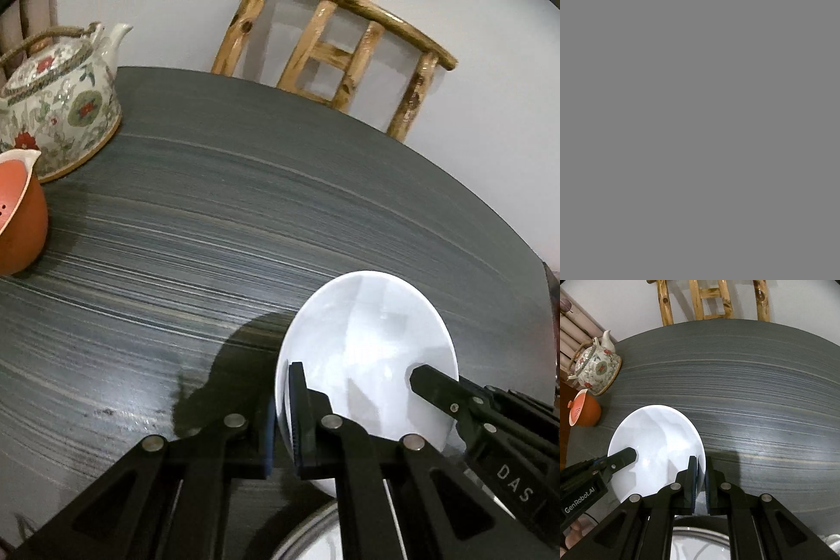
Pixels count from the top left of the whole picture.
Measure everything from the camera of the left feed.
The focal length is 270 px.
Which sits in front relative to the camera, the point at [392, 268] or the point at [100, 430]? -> the point at [100, 430]
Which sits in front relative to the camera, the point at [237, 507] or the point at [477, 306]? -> the point at [237, 507]
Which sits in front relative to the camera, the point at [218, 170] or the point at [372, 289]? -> the point at [372, 289]
